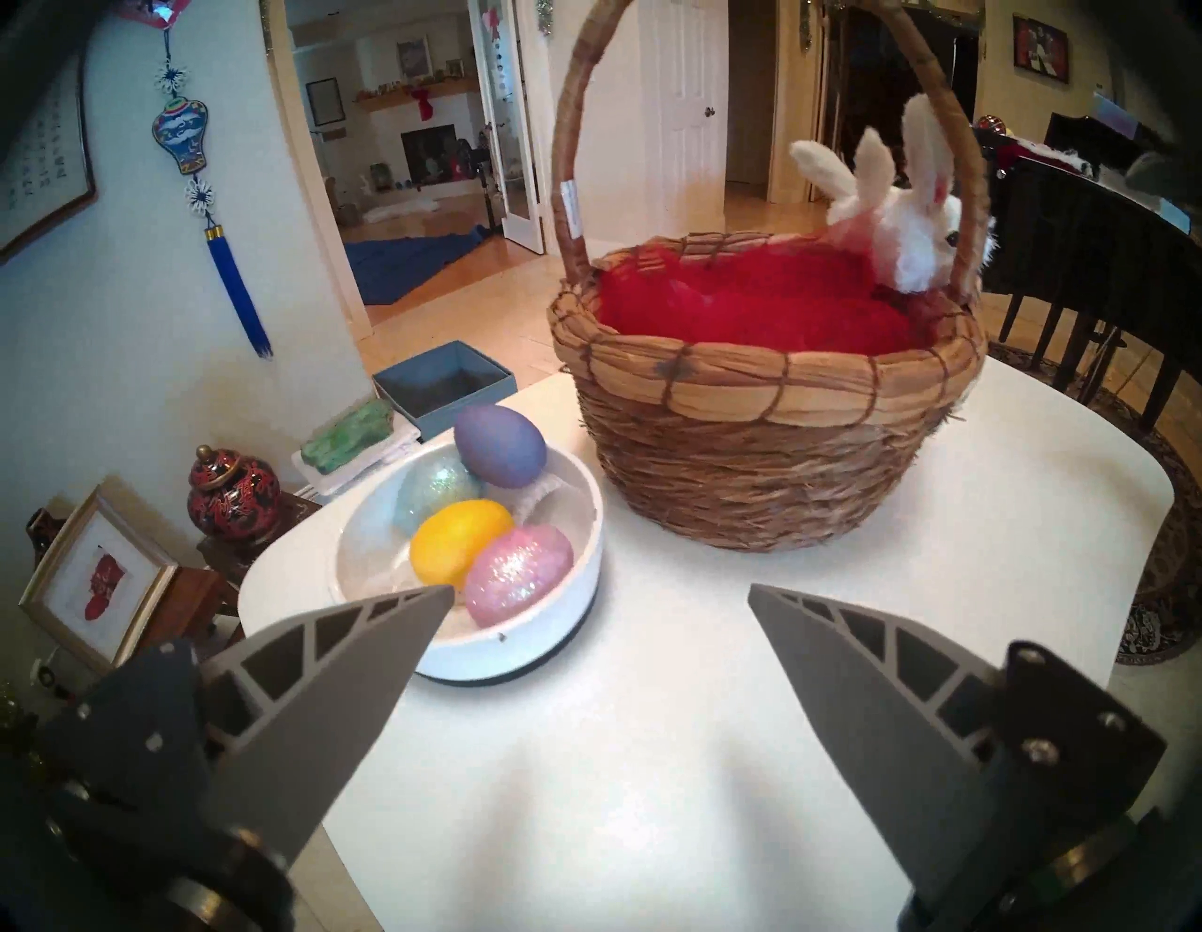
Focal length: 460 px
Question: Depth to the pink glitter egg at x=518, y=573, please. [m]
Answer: 0.195 m

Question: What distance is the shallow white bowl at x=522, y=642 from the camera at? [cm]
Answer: 19.3 cm

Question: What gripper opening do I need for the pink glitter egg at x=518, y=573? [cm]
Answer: 3.6 cm

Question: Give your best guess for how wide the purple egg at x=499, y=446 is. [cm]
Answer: 5.2 cm

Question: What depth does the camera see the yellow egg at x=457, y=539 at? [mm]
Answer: 215 mm

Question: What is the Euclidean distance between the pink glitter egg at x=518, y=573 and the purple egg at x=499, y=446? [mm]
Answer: 68 mm

